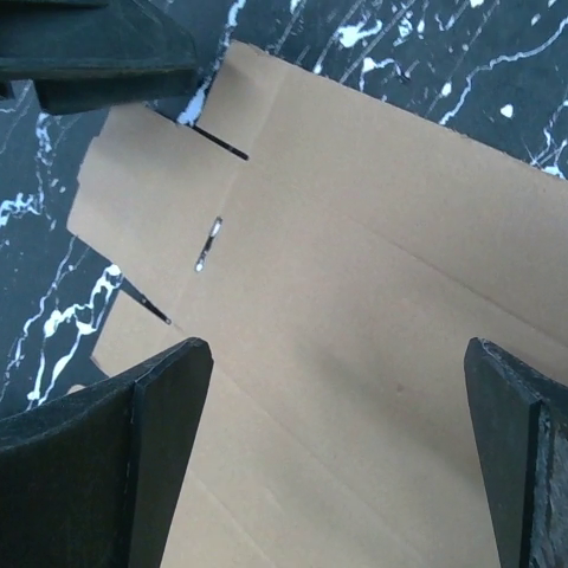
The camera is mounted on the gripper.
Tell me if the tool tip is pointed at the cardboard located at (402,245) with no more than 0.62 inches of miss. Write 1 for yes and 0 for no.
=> 0
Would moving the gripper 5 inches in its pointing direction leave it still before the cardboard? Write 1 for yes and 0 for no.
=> 0
